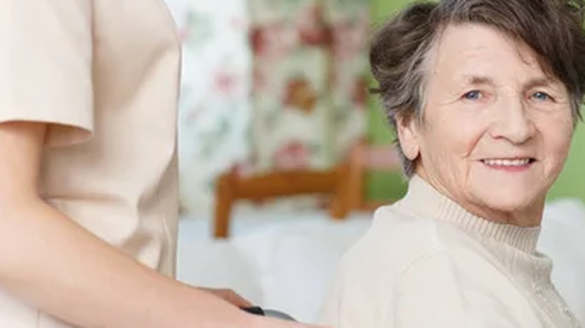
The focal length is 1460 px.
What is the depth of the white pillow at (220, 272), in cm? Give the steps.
Edge pixels: (181, 233), (263, 305)
Physical span ~ 18.7 cm
Apparent span = sqrt((263 - 181)**2 + (305 - 233)**2) = 109 px
Depth = focal length * physical span / apparent span = 1460 * 18.7 / 109 = 250.5 cm
